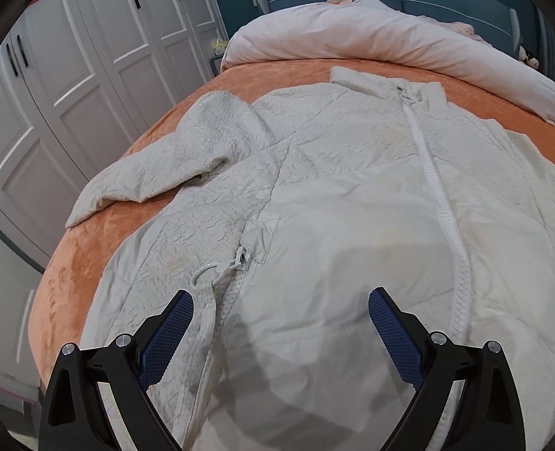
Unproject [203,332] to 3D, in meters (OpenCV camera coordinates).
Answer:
(-0.047, 0.067, 0.125)

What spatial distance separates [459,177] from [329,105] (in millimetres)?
217

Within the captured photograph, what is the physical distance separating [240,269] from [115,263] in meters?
0.143

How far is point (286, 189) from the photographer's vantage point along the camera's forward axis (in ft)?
0.685

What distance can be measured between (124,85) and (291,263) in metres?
1.352

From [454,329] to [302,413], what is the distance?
103mm

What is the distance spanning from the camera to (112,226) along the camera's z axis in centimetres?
26.7

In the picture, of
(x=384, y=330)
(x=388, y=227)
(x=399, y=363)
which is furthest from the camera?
(x=388, y=227)

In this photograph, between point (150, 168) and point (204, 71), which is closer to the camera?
point (150, 168)

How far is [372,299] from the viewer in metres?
0.102

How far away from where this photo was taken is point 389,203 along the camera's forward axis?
16.2cm

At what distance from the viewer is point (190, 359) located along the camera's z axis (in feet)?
0.376

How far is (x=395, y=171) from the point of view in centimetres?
20.4

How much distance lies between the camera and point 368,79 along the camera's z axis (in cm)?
32.4

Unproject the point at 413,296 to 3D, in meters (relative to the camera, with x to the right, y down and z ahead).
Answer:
(0.081, 0.043, 0.112)

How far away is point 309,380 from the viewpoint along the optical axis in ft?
0.326

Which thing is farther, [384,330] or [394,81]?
[394,81]

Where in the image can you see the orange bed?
(79, 254)
